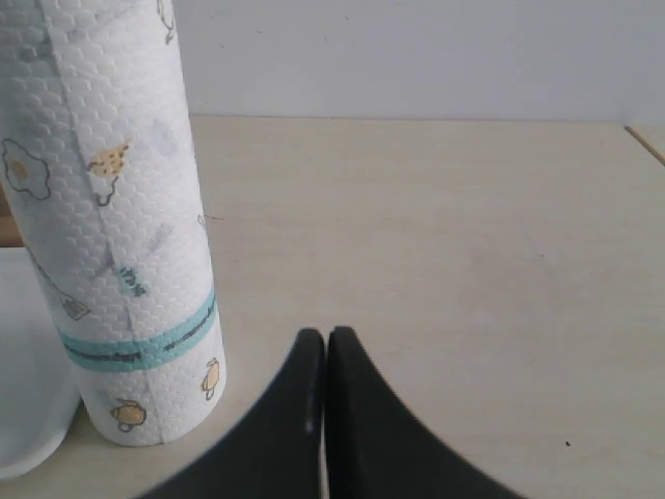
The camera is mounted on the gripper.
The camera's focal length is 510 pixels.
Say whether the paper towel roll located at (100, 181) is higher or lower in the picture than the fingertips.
The paper towel roll located at (100, 181) is higher in the picture.
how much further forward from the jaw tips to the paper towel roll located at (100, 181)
Looks like 0.095 m.
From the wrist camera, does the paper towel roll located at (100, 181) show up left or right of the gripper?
My answer: left.
